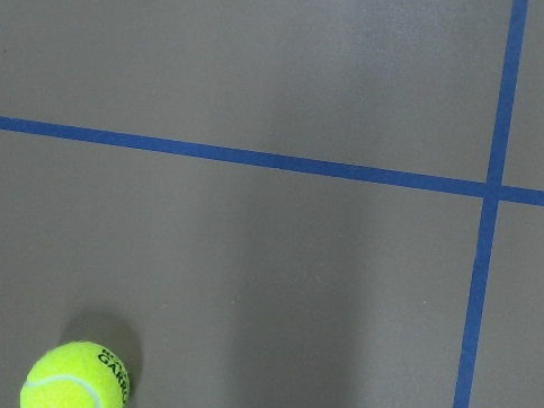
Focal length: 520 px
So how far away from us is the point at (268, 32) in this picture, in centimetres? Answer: 37.8
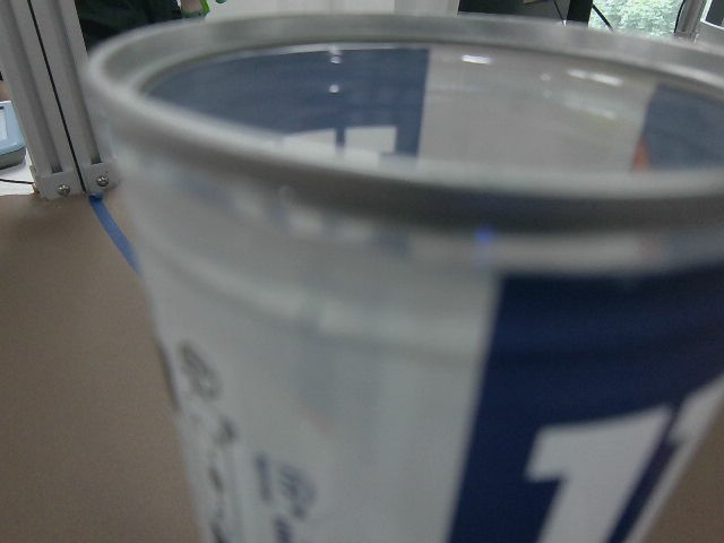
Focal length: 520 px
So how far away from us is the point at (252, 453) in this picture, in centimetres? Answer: 14.5
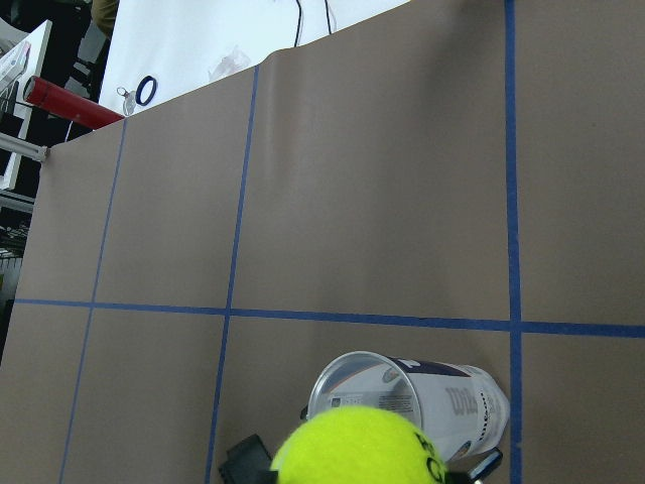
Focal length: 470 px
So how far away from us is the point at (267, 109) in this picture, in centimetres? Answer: 71.8
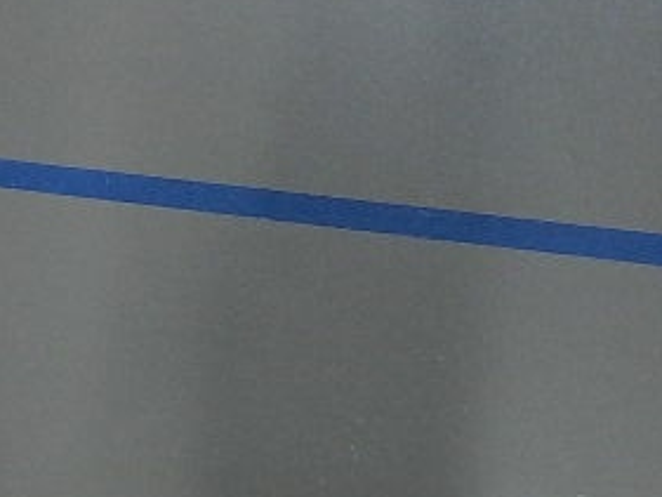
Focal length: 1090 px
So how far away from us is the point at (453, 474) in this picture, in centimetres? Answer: 35.3
